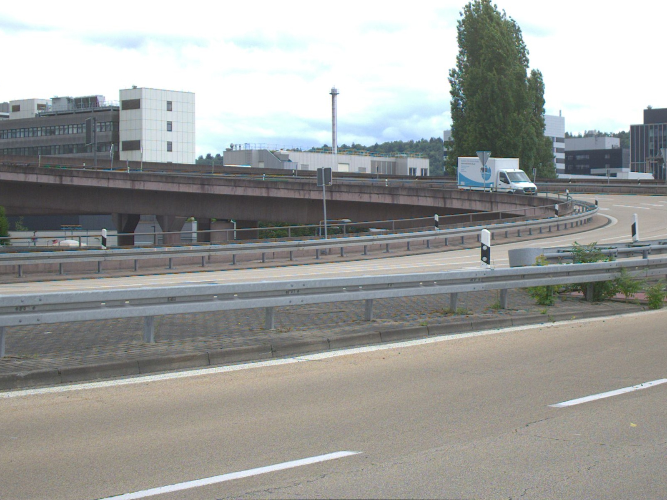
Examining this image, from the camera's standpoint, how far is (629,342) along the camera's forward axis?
17.4 meters

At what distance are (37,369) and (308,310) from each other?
23.6 feet

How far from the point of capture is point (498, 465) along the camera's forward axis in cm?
921

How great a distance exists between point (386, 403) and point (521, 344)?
17.6ft

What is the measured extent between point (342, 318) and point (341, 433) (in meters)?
8.41

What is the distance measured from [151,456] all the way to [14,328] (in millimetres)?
5061

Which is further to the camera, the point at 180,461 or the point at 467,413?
the point at 467,413

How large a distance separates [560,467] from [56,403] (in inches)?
181

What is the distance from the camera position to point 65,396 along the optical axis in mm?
12325

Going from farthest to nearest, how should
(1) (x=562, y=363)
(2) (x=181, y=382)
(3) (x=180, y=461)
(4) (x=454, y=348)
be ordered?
(4) (x=454, y=348)
(1) (x=562, y=363)
(2) (x=181, y=382)
(3) (x=180, y=461)

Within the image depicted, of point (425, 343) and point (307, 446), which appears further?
point (425, 343)

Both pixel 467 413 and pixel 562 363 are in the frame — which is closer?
pixel 467 413

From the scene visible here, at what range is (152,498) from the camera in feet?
25.9

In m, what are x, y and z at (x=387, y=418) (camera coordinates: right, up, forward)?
(0.43, -1.33, 11.35)

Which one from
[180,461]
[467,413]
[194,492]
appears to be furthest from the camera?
[467,413]

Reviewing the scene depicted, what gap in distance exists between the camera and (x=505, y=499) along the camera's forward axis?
8087mm

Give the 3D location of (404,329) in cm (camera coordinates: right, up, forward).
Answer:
(88, -97, 1752)

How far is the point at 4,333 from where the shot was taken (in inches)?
547

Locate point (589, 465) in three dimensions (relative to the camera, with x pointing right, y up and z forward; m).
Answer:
(1.66, -1.39, 9.24)

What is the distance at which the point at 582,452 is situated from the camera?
9.84m

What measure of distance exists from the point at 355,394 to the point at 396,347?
4.15m

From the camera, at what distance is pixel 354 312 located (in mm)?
19852

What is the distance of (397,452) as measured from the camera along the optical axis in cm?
968
